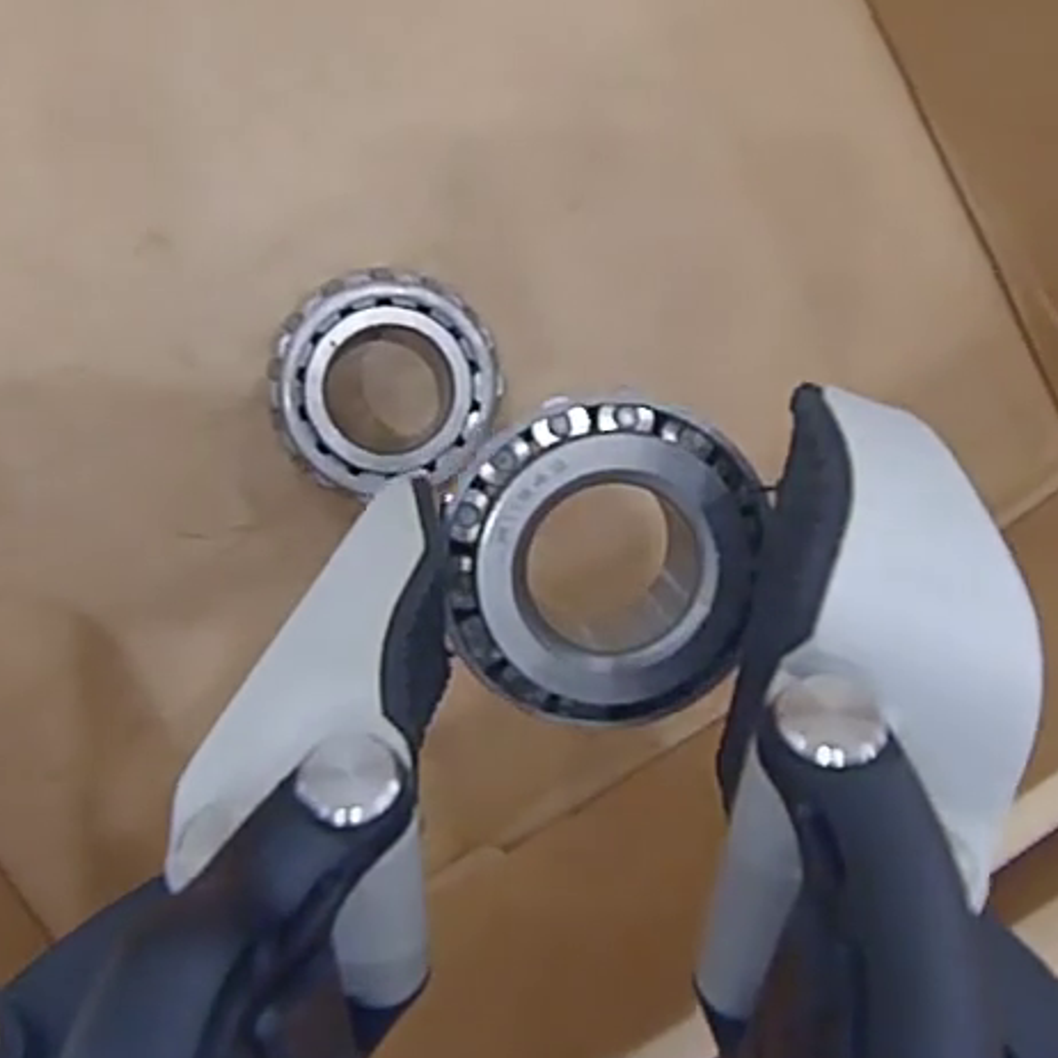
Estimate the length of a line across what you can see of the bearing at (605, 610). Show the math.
True size ~ 3.6 cm
Endpoints: (605, 401), (605, 724)
Size in pixels = 724 - 401 = 323 px
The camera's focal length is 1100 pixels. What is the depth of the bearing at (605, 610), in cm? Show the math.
Depth = focal length * true size / size in pixels = 1100 * 3.6 / 323 = 12.3 cm
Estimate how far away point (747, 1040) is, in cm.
8.9
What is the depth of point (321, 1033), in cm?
8.3
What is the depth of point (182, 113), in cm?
17.0
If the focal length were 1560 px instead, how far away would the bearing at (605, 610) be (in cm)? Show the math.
Depth = focal length * true size / size in pixels = 1560 * 3.6 / 323 = 17.4 cm
